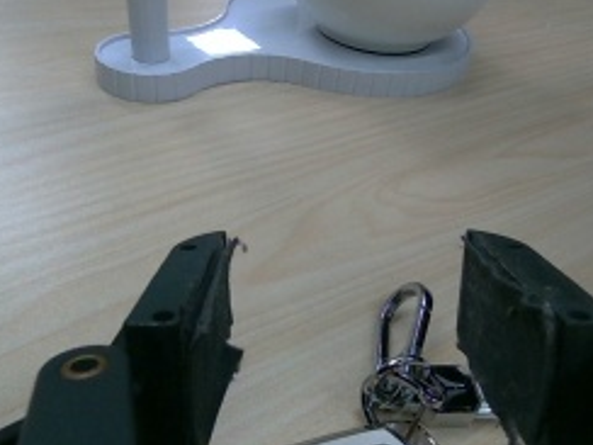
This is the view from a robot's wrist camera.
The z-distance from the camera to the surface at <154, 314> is 7.4 cm.
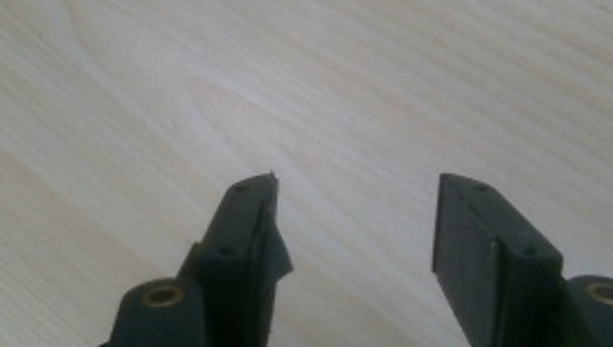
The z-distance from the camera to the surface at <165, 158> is 18.3 cm.
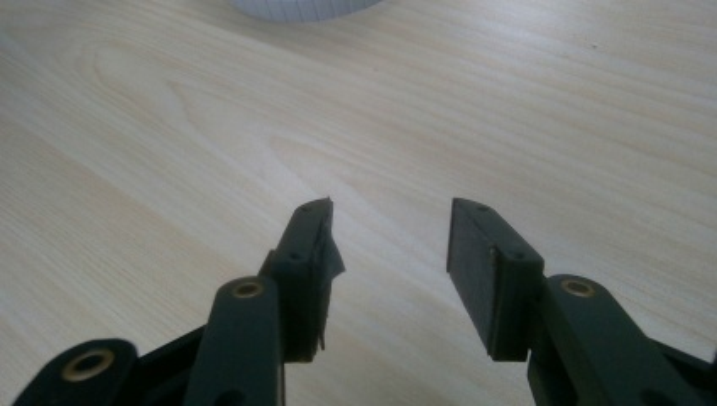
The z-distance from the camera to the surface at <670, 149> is 15.9 cm.
